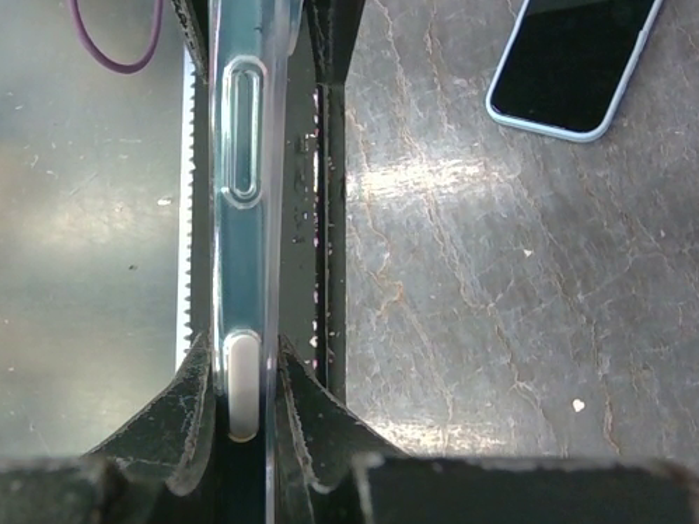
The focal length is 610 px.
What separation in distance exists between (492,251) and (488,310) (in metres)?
0.039

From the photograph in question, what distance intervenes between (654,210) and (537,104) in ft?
0.312

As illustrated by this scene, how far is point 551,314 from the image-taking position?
0.401 m

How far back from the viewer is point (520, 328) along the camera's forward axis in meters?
0.407

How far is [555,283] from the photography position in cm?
40.3

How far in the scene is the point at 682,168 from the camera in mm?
386

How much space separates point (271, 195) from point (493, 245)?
1.131 ft

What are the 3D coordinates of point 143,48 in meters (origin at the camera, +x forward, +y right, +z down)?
(0.543, -0.192, -0.199)

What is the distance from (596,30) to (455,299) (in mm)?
187

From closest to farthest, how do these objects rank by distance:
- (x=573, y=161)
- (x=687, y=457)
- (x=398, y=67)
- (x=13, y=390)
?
1. (x=687, y=457)
2. (x=573, y=161)
3. (x=398, y=67)
4. (x=13, y=390)

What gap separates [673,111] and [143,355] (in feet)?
1.383

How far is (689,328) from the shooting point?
37.6 centimetres

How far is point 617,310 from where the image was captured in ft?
1.278

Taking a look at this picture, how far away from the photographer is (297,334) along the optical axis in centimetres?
45.9

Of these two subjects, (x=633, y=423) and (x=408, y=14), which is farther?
(x=408, y=14)

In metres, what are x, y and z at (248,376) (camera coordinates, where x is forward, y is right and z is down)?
(0.095, -0.016, 0.018)

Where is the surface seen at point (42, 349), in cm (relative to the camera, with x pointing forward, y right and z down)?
(54.7, -29.8, 8.5)

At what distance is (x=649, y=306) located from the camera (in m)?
0.384

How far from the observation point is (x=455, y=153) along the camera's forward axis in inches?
17.06

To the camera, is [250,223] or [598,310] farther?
[598,310]

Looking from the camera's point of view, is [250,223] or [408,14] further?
[408,14]

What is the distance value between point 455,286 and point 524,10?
0.608ft

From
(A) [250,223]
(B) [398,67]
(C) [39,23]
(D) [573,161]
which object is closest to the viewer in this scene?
(A) [250,223]
